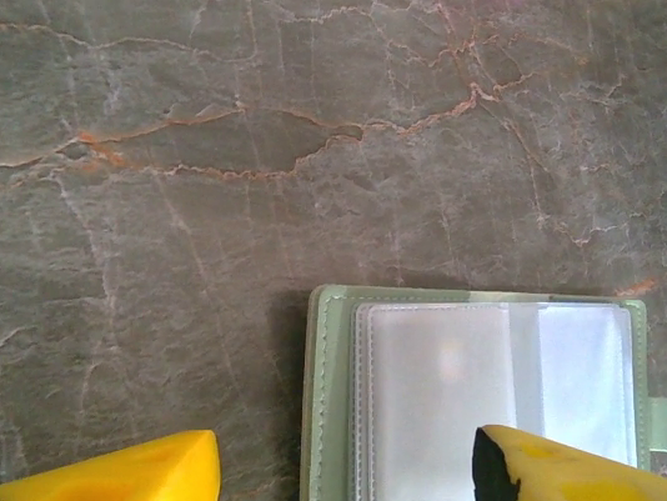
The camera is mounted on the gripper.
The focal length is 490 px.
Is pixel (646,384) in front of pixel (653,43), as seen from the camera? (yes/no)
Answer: Yes.
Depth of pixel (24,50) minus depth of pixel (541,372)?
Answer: Approx. -6.0 cm.
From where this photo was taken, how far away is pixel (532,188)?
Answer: Approx. 18.3 cm.
